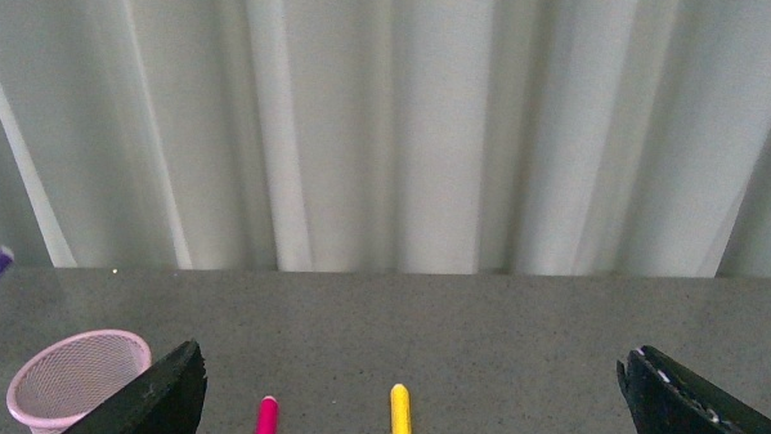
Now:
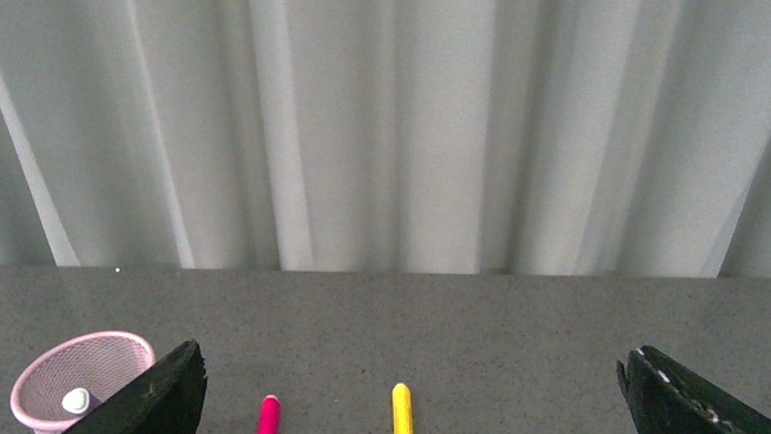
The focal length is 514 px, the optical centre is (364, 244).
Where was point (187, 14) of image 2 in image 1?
[184, 15]
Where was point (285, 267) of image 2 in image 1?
[282, 267]
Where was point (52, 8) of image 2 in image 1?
[48, 9]
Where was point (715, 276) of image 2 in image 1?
[712, 275]
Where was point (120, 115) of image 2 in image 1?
[117, 116]
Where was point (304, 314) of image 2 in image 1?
[302, 315]
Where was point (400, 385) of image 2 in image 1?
[399, 386]
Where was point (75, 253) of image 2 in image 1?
[72, 254]
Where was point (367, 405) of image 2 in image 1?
[365, 405]
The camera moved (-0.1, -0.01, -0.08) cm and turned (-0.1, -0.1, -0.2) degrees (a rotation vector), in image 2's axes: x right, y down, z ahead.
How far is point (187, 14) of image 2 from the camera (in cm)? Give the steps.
In image 1: (184, 15)
Lens distortion: small
With the camera's turn undone = (184, 15) rotated by (0.1, 0.1, 0.2) degrees = (186, 13)
Disparity in x = 186 - 187 = -1 px, too small to triangulate
Depth ≈ 51.1 cm
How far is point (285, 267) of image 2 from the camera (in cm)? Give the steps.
In image 1: (282, 267)
Lens distortion: small
With the camera's turn undone = (282, 267) rotated by (0.1, 0.1, 0.2) degrees = (283, 266)
Disparity in x = 283 - 285 = -2 px, too small to triangulate
Depth ≈ 66.3 cm
